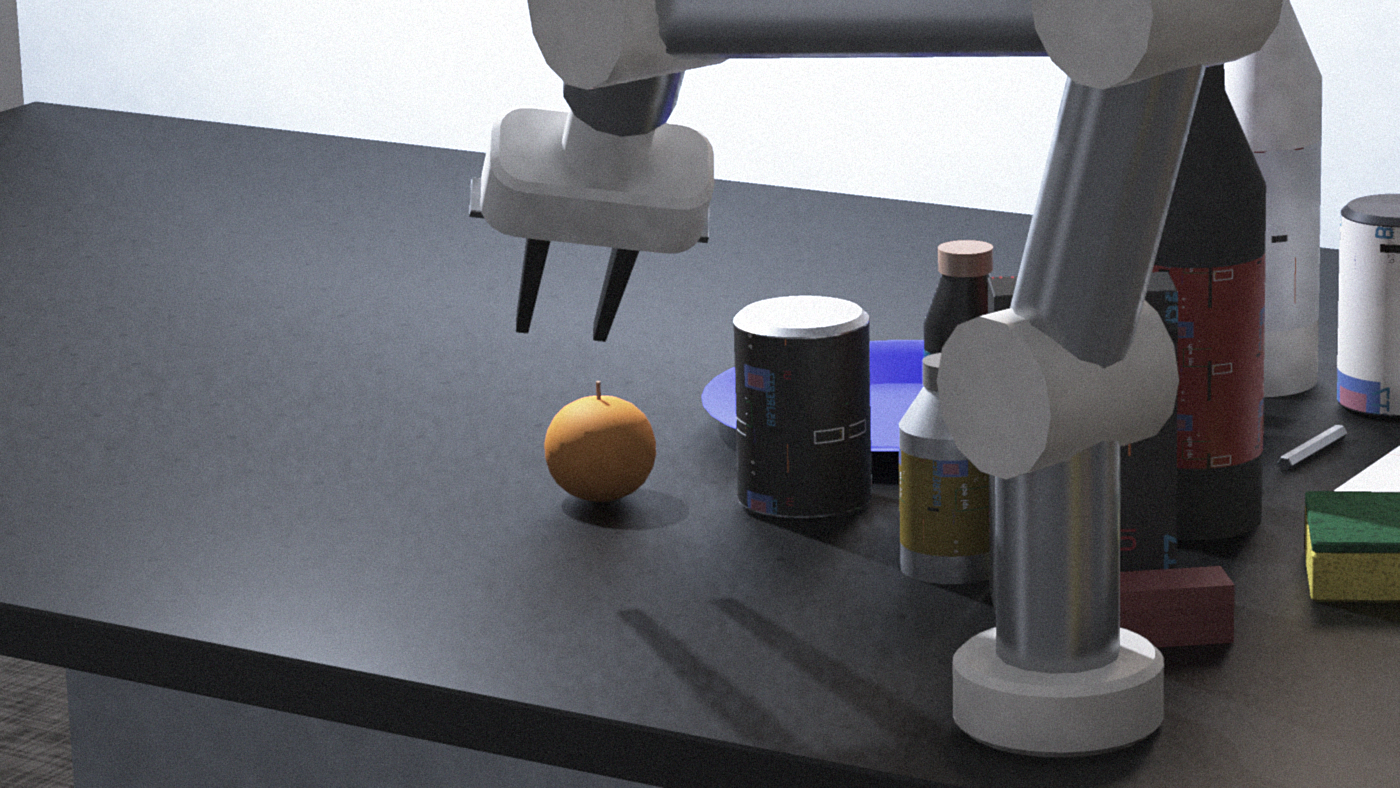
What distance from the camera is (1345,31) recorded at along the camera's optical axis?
9.035 ft

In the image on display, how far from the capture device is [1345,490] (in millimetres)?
2246

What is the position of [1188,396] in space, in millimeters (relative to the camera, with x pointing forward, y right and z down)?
(2191, 258, 1)

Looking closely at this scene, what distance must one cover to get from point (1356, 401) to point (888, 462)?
28.3cm

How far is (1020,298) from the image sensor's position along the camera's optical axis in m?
1.88

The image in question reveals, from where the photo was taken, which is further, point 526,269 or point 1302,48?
point 1302,48

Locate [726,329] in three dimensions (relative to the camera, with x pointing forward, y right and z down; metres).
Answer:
(2.642, 0.017, -0.041)

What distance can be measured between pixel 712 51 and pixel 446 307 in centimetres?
78.7

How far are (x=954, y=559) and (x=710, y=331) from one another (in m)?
0.52

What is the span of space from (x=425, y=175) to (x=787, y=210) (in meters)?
0.30

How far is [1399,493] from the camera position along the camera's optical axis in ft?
7.14

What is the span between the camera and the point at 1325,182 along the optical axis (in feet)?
9.15

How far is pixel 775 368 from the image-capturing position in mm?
2234

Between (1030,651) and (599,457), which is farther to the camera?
(599,457)

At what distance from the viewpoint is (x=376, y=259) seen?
9.308 ft

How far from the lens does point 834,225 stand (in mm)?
2896

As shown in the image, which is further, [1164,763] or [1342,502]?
[1342,502]
